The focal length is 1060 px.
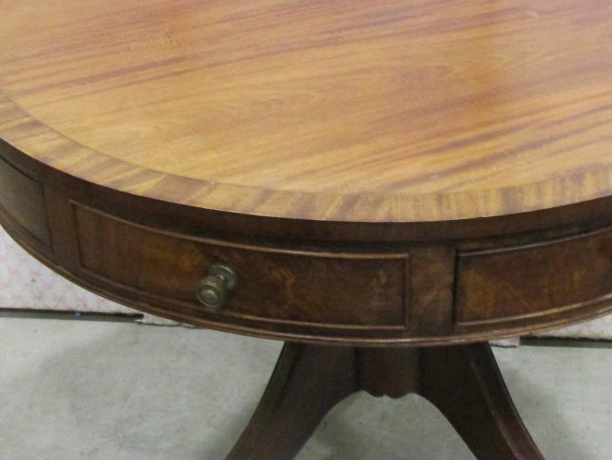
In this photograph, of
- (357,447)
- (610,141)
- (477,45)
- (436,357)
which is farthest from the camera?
(357,447)

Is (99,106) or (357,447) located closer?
(99,106)

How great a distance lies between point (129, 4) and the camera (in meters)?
1.24

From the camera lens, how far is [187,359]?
6.57 feet

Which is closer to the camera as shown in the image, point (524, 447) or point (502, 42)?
point (502, 42)

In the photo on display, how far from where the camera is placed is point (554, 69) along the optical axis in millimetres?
1057

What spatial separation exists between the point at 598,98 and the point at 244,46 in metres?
0.37

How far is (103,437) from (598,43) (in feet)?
3.62

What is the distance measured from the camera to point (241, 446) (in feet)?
4.87

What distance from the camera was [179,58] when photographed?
1107mm

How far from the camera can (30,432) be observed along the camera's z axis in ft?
5.99

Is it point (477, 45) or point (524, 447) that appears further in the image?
point (524, 447)

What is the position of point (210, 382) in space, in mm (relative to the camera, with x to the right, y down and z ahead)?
(-173, 277, 1940)

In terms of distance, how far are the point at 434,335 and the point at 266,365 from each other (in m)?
1.08

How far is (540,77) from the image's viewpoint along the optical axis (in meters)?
1.04

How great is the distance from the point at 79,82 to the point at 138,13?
182 millimetres

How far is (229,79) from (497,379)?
23.7 inches

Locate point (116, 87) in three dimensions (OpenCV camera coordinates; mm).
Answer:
(-185, -139, 1054)

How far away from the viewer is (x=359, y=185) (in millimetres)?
876

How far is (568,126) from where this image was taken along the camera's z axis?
0.95m

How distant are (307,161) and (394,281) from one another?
0.13 metres

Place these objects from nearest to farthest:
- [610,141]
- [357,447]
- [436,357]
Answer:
[610,141]
[436,357]
[357,447]

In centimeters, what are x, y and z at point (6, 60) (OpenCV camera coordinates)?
(-31, -18, 113)
